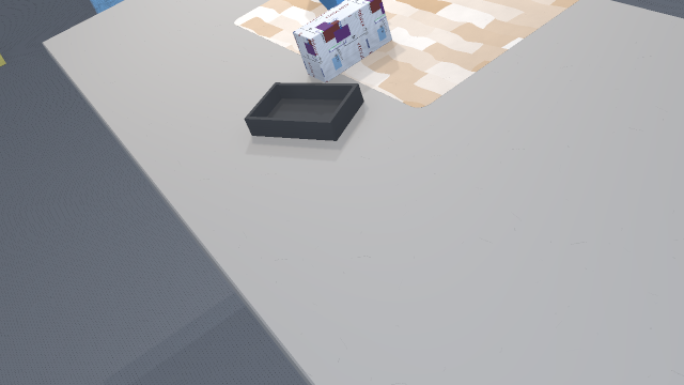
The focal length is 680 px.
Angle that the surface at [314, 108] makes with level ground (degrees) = 0
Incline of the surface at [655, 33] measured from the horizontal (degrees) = 0
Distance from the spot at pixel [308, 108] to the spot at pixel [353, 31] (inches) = 5.1
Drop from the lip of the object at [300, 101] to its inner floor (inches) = 0.9
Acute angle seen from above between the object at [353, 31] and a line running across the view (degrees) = 37
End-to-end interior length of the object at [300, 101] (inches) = 4.7
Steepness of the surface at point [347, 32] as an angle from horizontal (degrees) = 90
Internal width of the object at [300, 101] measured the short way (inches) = 2.8
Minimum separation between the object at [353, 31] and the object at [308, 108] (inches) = 1.5
